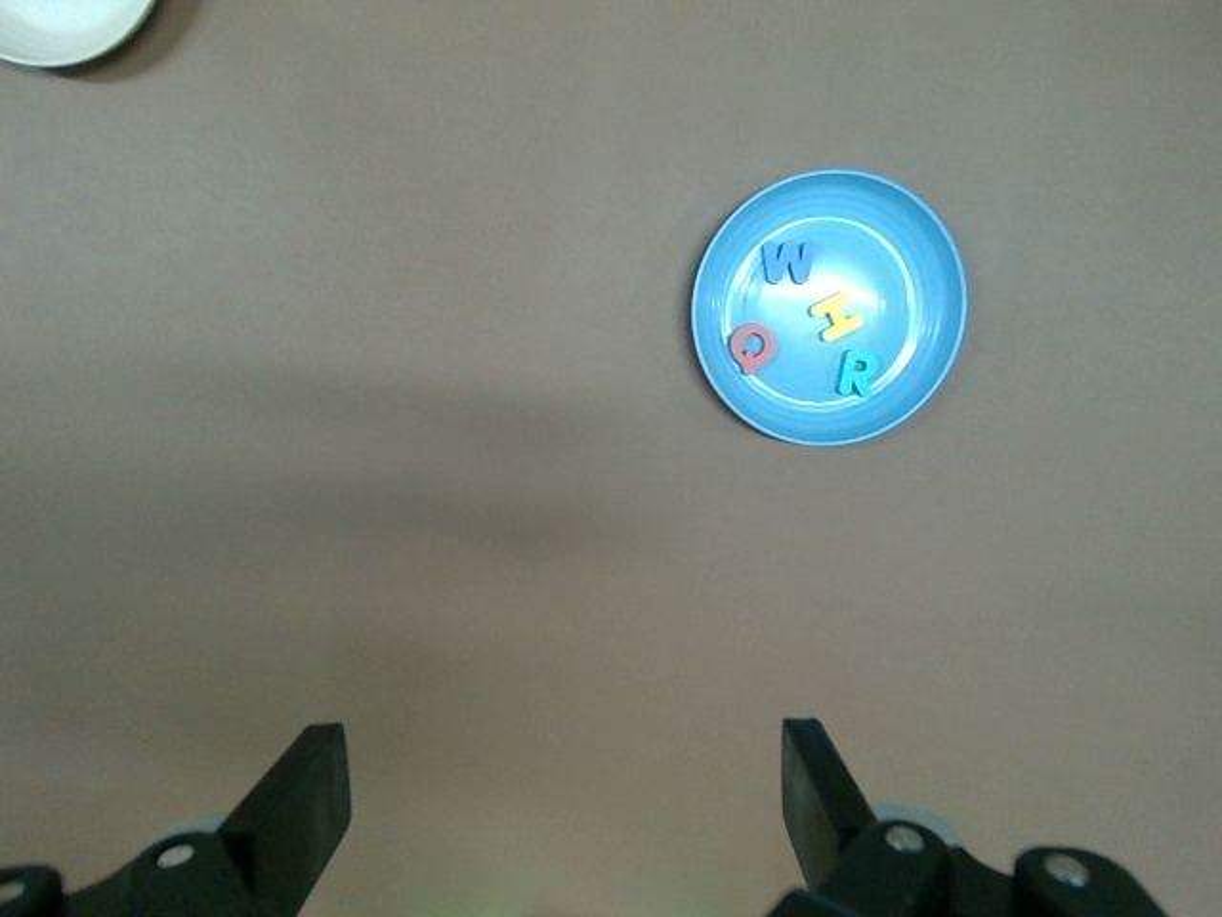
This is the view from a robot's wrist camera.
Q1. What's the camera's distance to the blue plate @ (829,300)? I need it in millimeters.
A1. Maybe 551 mm.

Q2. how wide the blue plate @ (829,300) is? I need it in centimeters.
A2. Somewhere near 19.5 cm.

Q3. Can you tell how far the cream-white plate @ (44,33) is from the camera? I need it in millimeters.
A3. Depth: 544 mm.

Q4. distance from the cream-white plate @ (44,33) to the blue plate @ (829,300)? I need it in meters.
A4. The distance is about 0.614 m.

